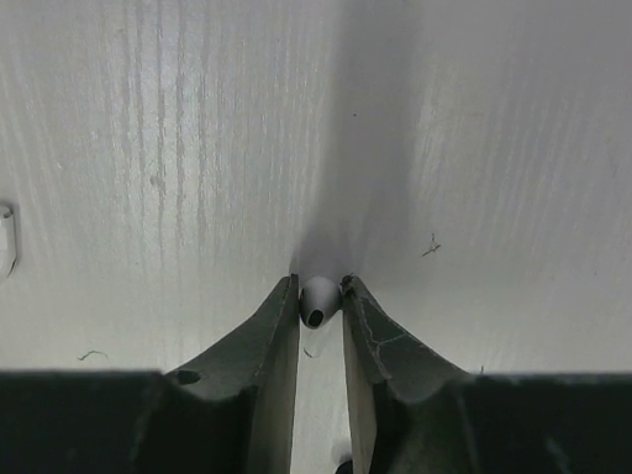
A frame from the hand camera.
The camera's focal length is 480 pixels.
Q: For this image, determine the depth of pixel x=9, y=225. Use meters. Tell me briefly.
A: Pixel x=9, y=225 lies at roughly 0.143 m from the camera.
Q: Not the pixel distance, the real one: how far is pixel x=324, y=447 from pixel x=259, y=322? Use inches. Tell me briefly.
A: From pixel x=324, y=447 to pixel x=259, y=322 it is 4.4 in.
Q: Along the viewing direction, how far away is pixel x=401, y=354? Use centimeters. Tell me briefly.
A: The camera is separated from pixel x=401, y=354 by 8.6 cm.
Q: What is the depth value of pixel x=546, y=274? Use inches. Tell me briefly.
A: The estimated depth of pixel x=546, y=274 from the camera is 5.8 in.
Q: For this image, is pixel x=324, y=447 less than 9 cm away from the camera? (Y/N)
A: N
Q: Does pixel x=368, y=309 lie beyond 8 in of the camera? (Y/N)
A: N
